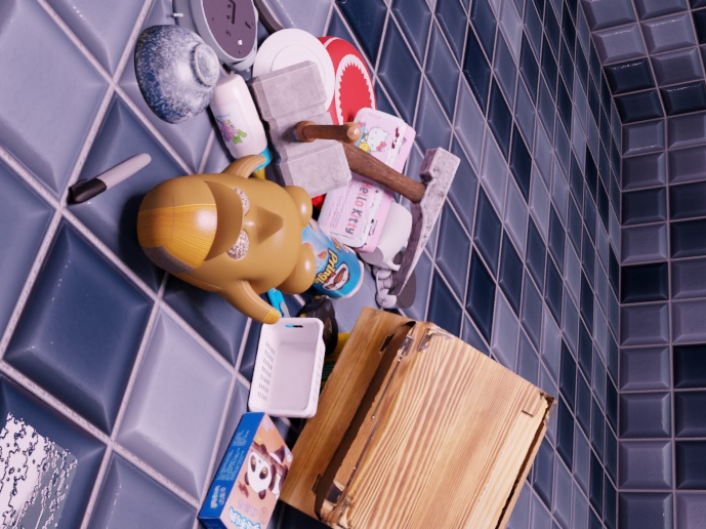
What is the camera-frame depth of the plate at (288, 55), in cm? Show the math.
Opposite edges: (257, 51), (334, 85)
Physical size across the view ≈ 11.5 cm
Apparent size = √((334 − 257)² + (85 − 51)²) = 84 px
Focal length ≈ 940 px
Distance from the camera = focal length × physical size / apparent size = 940 × 11.5 / 84 = 128.7 cm
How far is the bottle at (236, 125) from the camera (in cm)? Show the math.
Opposite edges: (221, 76), (264, 177)
Physical size across the view ≈ 13.5 cm
Apparent size = √((264 − 221)² + (177 − 76)²) = 110 px
Distance from the camera = focal length × physical size / apparent size = 940 × 13.5 / 110 = 115.4 cm
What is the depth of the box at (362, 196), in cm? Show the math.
Opposite edges: (389, 114), (343, 245)
Physical size across the view ≈ 20.0 cm
Apparent size = √((389 − 343)² + (245 − 114)²) = 139 px
Distance from the camera = focal length × physical size / apparent size = 940 × 20.0 / 139 = 135.3 cm
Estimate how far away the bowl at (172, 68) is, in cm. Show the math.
Opposite edges: (177, 25), (177, 124)
Physical size across the view ≈ 11.2 cm
Apparent size = 124 − 25 = 99 px
Distance from the camera = focal length × physical size / apparent size = 940 × 11.2 / 99 = 106.3 cm
